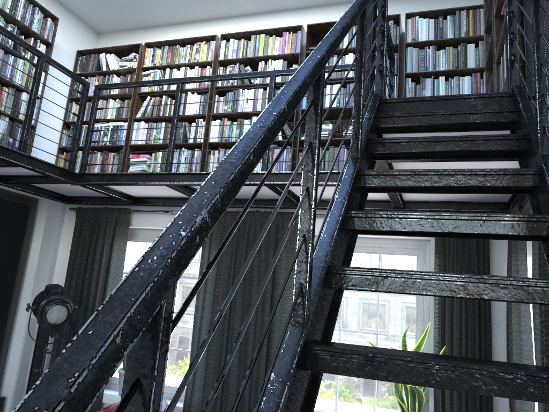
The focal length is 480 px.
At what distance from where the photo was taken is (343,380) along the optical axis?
4.03 m

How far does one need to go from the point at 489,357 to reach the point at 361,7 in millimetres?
2983

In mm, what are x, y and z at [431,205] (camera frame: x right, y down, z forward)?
(1307, 152, 3946)

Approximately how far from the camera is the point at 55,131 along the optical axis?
16.7 ft

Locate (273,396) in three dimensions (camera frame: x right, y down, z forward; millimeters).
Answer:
(-1, 367, 833)

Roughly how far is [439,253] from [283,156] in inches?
60.9

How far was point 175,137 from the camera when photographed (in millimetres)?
3908

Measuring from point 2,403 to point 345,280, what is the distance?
4737mm

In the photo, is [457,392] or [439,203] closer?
[457,392]

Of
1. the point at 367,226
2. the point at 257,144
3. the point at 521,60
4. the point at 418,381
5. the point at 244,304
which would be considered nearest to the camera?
the point at 257,144

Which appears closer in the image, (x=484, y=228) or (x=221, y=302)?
(x=484, y=228)

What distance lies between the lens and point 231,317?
4244 mm

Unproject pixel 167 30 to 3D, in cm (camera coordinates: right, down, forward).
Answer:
(-122, -178, 540)

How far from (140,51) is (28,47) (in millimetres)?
1572

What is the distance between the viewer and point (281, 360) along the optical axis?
899 millimetres

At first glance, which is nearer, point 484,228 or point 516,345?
point 484,228

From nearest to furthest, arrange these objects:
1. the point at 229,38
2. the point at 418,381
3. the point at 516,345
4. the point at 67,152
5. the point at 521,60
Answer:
1. the point at 418,381
2. the point at 521,60
3. the point at 516,345
4. the point at 229,38
5. the point at 67,152

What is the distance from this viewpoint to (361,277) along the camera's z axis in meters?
1.16

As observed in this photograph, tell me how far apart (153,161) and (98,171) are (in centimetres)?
65

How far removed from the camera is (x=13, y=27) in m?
4.29

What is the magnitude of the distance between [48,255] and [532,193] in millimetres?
4805

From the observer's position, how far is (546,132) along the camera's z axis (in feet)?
4.54

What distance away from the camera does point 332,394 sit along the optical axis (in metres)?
4.03
